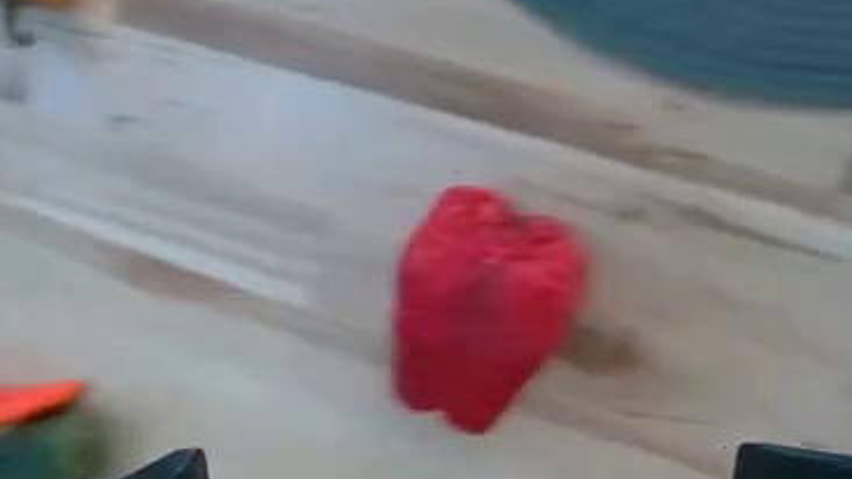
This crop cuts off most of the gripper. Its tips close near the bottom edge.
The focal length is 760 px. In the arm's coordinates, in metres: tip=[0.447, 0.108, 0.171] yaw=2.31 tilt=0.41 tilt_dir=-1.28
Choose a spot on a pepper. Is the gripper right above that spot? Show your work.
Pepper: at (487, 298)
Where the gripper would land: (612, 316)
Offset right in the picture ~ -0.030 m
Offset up in the picture ~ 0.012 m
Picture right, in the arm's axes = (cos(yaw), sin(yaw)) = (cos(2.31), sin(2.31)) = (-0.674, 0.739)
Picture up, in the arm's axes = (-sin(yaw), cos(yaw)) = (-0.739, -0.674)
Move = offset right * picture right + offset up * picture up = -0.030 * (-0.674, 0.739) + 0.012 * (-0.739, -0.674) = (0.011, -0.030) m
New position = tip + move = (0.447, 0.108) + (0.011, -0.030) = (0.458, 0.078) m
Distance to move = sqrt(0.011**2 + (-0.030)**2) = 0.032 m
Lined up (within 0.02 m)? 0.032 >= 0.02, so no
